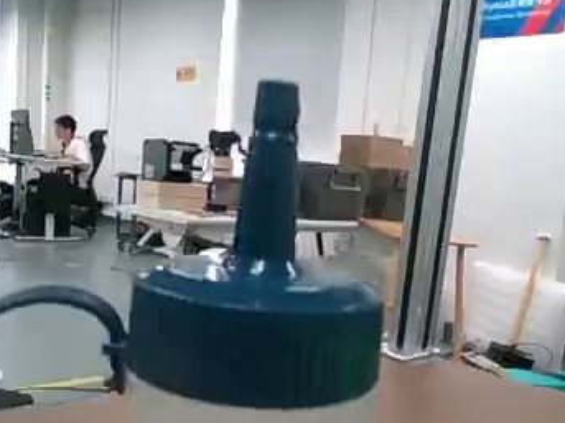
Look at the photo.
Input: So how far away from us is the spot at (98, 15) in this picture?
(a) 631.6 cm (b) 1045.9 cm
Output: a
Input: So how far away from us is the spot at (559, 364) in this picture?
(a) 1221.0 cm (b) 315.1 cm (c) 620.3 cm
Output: b
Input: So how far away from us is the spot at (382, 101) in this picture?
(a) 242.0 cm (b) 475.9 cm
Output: b
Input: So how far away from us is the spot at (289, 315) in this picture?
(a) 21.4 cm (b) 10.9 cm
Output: b
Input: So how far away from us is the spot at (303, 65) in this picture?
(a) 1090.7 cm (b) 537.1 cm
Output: b
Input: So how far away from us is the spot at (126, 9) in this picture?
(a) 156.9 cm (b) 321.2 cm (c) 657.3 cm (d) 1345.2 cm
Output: c
